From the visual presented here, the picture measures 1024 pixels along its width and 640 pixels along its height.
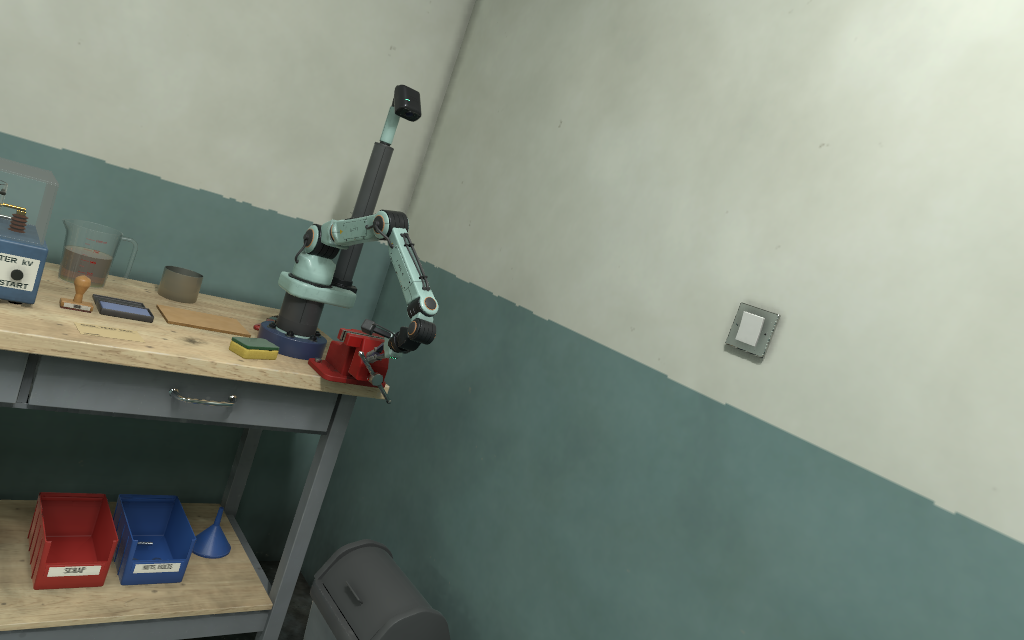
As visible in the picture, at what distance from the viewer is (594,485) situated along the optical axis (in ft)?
5.06

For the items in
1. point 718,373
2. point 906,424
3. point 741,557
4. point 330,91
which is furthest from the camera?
point 330,91

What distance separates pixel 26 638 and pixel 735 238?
1.72m

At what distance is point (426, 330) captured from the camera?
4.754 ft

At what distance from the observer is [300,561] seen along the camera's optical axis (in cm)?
185.0

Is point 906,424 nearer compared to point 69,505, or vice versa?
point 906,424

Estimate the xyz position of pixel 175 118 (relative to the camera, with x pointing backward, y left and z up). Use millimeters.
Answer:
(-1903, 914, 547)

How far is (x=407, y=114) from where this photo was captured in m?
1.77

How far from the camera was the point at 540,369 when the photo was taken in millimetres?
1742

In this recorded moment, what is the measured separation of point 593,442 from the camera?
1567mm

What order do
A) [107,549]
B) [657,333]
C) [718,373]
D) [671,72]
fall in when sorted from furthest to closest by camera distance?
1. [107,549]
2. [671,72]
3. [657,333]
4. [718,373]

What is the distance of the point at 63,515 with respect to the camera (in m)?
1.80

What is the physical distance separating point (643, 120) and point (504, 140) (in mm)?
523

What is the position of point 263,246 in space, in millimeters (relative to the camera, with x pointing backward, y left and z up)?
(-2143, 760, 225)

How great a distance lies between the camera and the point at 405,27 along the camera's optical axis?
2199 mm

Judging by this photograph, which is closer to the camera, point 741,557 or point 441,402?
point 741,557

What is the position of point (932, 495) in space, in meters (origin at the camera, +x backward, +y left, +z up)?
(-1.046, -0.628, -0.262)

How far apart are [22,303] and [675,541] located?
55.27 inches

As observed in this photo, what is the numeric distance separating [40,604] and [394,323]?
46.48 inches

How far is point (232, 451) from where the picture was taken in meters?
2.28

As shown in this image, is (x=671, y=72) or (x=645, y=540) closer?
(x=645, y=540)

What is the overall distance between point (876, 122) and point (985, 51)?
0.18 meters

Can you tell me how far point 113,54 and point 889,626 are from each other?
2.08 meters
